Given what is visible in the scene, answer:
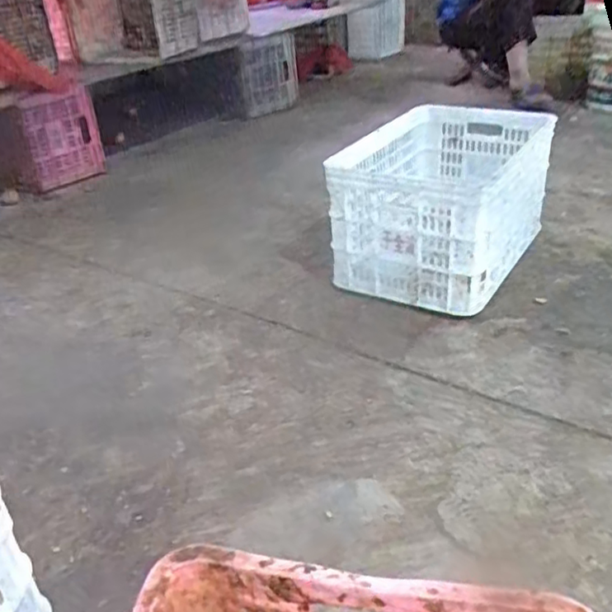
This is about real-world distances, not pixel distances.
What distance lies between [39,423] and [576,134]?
183.0 cm

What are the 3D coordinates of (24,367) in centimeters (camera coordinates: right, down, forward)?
(-56.4, 12.3, 126.9)

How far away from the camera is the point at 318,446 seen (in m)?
1.025

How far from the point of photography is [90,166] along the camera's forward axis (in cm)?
208.5

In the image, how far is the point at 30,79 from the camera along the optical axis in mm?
1856

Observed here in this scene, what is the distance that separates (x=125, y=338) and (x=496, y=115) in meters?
1.024

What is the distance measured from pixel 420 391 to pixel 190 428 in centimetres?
40.3

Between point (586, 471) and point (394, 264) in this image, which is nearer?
point (586, 471)

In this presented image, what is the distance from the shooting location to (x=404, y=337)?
1.256m

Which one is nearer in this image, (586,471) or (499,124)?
(586,471)

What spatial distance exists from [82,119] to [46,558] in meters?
1.449

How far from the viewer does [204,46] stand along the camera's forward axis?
224.9cm

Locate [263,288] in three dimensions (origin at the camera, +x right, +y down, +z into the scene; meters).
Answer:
(-0.095, -0.040, 1.416)

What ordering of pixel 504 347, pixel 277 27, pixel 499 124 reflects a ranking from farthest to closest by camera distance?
pixel 277 27, pixel 499 124, pixel 504 347

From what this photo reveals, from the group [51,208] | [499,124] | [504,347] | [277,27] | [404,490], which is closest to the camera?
[404,490]

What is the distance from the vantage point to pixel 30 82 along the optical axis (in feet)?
6.070

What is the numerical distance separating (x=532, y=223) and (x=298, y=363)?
0.678 meters

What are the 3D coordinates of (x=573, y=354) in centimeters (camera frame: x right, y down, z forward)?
(48.5, 8.8, 114.8)

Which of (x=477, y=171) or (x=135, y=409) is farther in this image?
(x=477, y=171)

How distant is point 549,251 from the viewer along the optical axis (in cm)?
146.7

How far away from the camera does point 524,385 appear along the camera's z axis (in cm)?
109.6

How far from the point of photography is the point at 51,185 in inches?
87.98

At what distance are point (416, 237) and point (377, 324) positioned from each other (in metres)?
0.198
